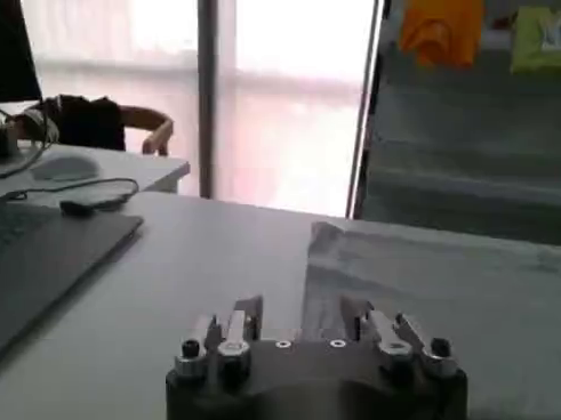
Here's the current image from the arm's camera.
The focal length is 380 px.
camera to the spot at column 2, row 330 distance pls
Answer:
0.267 metres
Distance of the spot at column 47, row 58 from the lens?
Answer:
1.810 metres
Measure the straight-line distance from the spot at column 472, row 103 to the spot at column 414, row 71.
Answer:
0.225 metres
Which one is farther, camera-wise: the spot at column 367, row 268 or the spot at column 514, row 185?
Answer:
the spot at column 514, row 185
Is it the spot at column 47, row 372 or the spot at column 414, row 71 that's farther from the camera?
Answer:
the spot at column 414, row 71
Camera-to-spot at column 472, row 103 range?
Answer:
1.270 metres
